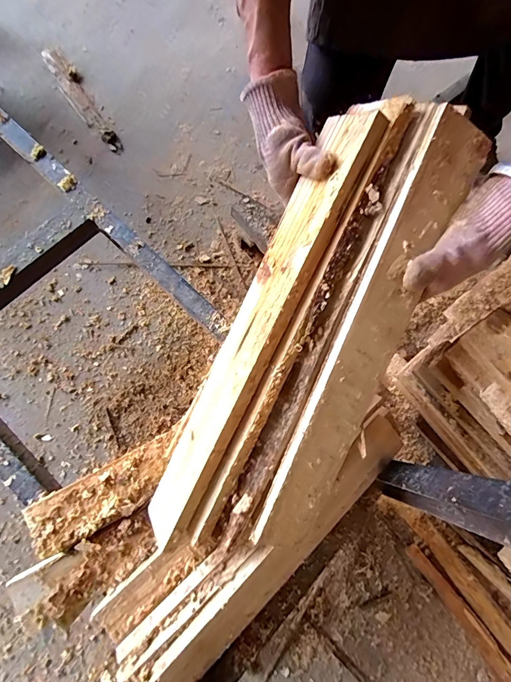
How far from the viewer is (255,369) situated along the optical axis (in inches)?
15.12

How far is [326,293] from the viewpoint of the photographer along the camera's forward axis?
0.37 metres

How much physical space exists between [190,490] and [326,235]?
32.7 cm

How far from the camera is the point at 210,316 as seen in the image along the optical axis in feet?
2.05

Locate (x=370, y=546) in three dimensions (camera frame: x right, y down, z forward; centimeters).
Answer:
(23.7, 42.3, 72.5)

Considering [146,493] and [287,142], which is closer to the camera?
[287,142]

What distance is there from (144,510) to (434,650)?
0.65 meters

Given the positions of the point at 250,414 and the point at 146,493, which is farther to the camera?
the point at 146,493

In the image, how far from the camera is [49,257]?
655 mm

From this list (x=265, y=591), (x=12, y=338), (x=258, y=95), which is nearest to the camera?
(x=258, y=95)

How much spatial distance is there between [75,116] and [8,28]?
41.1 cm

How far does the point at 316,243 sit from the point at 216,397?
0.679ft

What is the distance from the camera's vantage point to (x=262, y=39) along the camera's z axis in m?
0.35

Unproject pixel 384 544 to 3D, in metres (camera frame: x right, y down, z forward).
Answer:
(0.265, 0.418, 0.724)

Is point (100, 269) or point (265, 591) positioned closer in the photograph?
point (265, 591)

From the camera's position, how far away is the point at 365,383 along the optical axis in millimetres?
392

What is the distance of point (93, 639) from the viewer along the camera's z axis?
663 millimetres

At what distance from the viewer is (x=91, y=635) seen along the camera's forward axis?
26.15 inches

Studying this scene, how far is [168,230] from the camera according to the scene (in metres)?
0.89

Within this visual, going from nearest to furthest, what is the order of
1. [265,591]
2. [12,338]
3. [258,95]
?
[258,95] → [265,591] → [12,338]

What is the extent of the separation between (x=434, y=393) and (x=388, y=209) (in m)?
0.30

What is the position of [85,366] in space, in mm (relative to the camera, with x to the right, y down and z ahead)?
(-383, 58, 790)

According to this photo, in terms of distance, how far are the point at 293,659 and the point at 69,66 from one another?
155.6 centimetres
